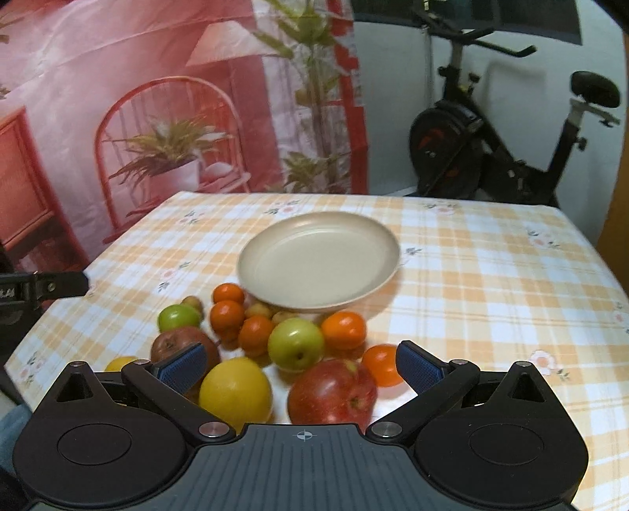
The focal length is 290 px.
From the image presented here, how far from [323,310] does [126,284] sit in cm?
31.9

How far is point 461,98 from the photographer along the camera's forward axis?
95.2 cm

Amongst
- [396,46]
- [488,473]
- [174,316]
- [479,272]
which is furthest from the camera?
[396,46]

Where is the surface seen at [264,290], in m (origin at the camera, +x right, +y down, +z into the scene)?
(-0.043, 0.018, 0.337)

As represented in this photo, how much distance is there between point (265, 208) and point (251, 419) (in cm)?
40.9

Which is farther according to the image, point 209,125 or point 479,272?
point 209,125

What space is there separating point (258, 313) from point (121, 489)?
0.25m

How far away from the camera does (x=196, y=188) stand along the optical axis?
0.76 metres

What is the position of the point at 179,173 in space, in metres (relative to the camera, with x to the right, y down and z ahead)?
(-0.330, -0.274, 0.708)

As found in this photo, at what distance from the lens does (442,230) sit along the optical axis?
1.283 feet

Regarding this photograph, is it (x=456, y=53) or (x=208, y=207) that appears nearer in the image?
(x=208, y=207)

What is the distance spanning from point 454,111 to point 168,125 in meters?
1.12

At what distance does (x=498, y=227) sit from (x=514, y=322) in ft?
0.66

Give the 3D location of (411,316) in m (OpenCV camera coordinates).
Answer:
(0.111, 0.042, 0.281)

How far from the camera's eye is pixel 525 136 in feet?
3.08

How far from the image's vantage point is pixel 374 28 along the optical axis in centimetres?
102.1

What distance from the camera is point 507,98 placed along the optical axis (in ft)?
3.06

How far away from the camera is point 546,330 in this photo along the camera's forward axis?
222mm

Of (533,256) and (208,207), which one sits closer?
(533,256)

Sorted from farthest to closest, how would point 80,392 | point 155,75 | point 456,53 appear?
point 456,53
point 155,75
point 80,392

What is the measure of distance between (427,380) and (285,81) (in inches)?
35.61

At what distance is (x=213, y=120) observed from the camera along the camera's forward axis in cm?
69.2

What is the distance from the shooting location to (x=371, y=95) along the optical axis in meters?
1.23
